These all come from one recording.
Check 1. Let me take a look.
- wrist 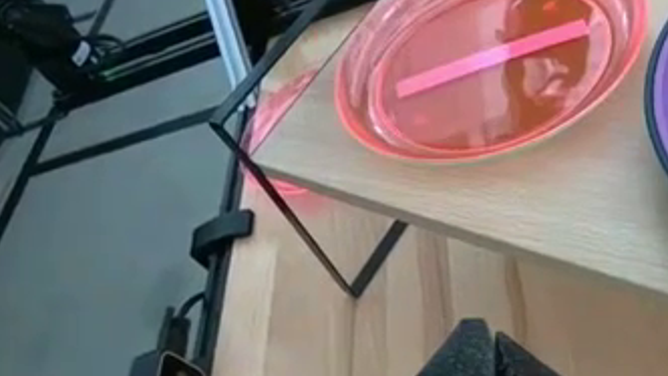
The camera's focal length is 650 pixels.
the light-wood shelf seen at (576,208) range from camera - 0.247 m.
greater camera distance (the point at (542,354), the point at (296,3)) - The point at (296,3).
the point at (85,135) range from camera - 2.618 m.
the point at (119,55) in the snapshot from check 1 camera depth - 0.817 m.
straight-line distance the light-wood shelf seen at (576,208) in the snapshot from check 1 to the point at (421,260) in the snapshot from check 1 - 0.211 m.
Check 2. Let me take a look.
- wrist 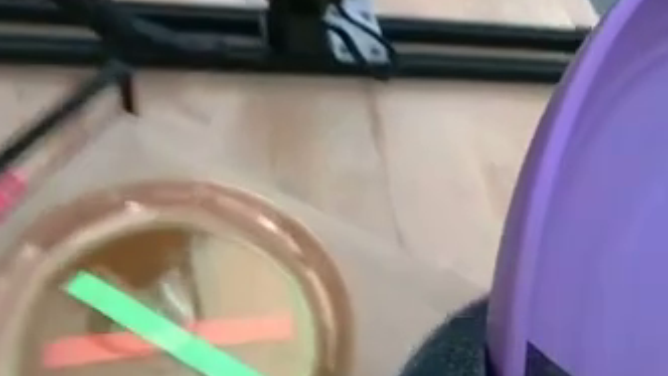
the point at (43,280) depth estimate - 0.289 m.
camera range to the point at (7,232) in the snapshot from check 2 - 0.308 m.
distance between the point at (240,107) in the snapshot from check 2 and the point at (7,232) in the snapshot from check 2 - 0.299 m.
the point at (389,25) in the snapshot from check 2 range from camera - 0.660 m.
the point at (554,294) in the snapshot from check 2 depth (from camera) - 0.118 m.
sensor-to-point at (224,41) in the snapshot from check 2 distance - 0.610 m.
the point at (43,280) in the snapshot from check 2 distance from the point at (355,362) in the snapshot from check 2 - 0.136 m.
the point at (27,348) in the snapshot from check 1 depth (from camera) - 1.946 m.
